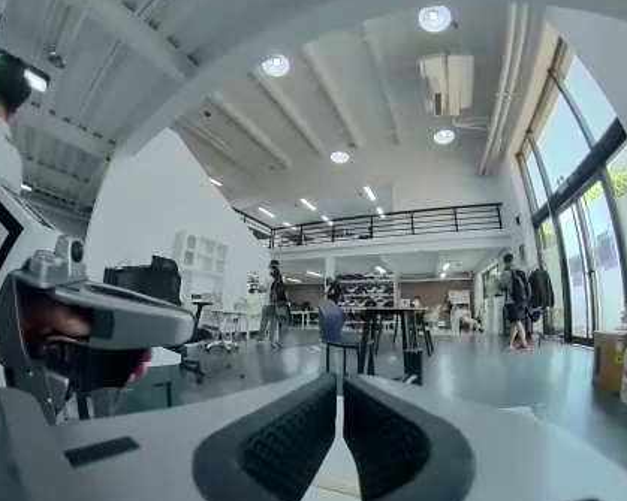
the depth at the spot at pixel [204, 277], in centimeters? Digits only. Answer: 400.4
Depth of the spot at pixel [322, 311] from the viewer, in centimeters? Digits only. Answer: 207.3
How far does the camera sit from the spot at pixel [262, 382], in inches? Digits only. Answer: 76.5
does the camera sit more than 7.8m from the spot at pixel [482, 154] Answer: nope
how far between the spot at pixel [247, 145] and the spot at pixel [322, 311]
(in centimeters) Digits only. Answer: 705.8
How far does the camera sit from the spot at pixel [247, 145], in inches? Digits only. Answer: 287.8
